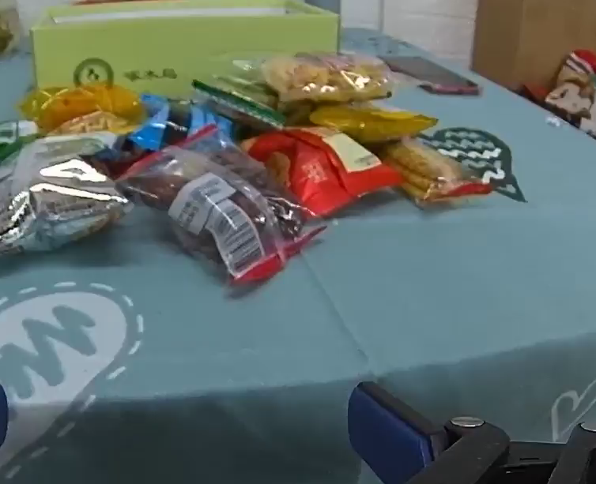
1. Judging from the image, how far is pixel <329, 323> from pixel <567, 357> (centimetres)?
13.4 centimetres
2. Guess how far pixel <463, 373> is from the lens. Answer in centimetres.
27.0 centimetres
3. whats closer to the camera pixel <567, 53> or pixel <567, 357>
pixel <567, 357>
